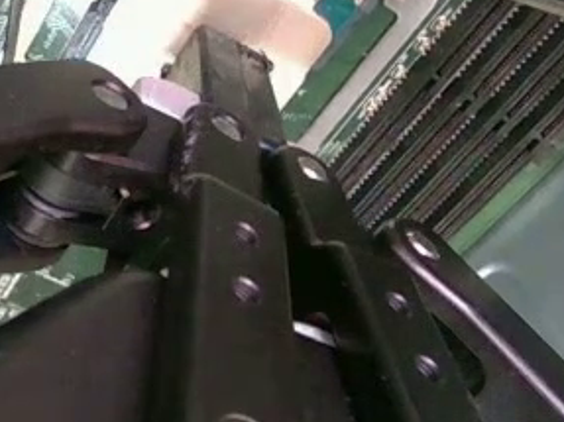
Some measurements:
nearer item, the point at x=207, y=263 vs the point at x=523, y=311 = point at x=207, y=263
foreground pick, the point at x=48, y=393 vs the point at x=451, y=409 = point at x=48, y=393
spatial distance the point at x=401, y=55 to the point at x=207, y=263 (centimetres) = 11.0
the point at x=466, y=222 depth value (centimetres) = 20.7
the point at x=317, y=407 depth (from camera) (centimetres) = 8.5
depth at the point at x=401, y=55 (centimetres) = 17.9
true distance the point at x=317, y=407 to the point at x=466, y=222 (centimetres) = 13.0
